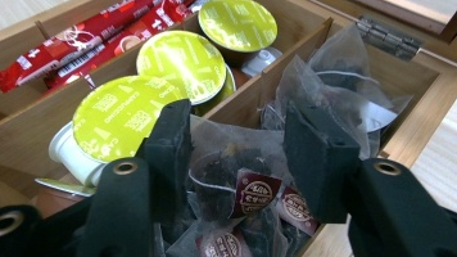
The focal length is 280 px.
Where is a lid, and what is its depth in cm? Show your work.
Position in the image: (117, 113)
Edges: (87, 152), (152, 77)
Span in pixels = √((152 - 87)² + (152 - 77)²) = 99 px
Real span ≈ 5.0 cm
Distance = focal length × real span / span in pixels = 280 × 5.0 / 99 = 14.1 cm
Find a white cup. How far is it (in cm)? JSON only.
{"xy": [66, 153], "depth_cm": 15.2}
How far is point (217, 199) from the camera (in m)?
0.122
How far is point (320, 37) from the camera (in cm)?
18.0
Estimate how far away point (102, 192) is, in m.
0.061
